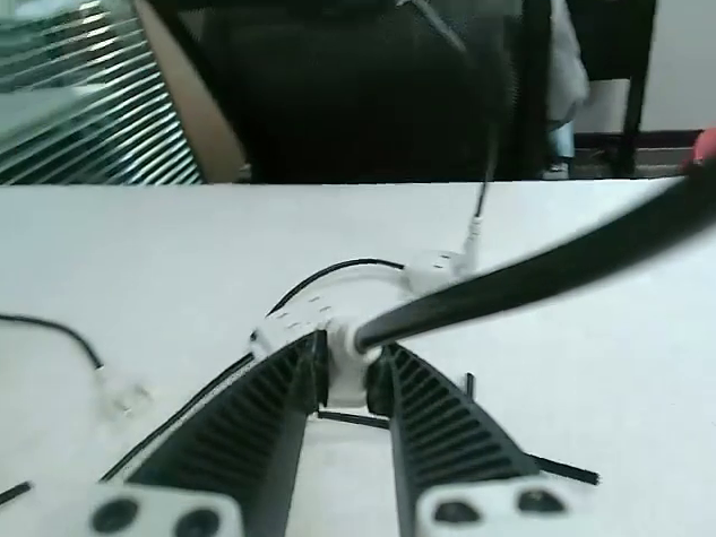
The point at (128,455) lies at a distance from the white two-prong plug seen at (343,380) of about 189 millimetres.
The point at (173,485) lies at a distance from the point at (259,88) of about 661 millimetres.
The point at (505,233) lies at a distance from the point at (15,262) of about 419 millimetres.
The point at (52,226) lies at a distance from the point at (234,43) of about 313 millimetres.
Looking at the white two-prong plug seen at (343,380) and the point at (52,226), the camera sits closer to the white two-prong plug seen at (343,380).
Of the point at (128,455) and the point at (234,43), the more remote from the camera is the point at (234,43).
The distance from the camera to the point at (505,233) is 388 millimetres.
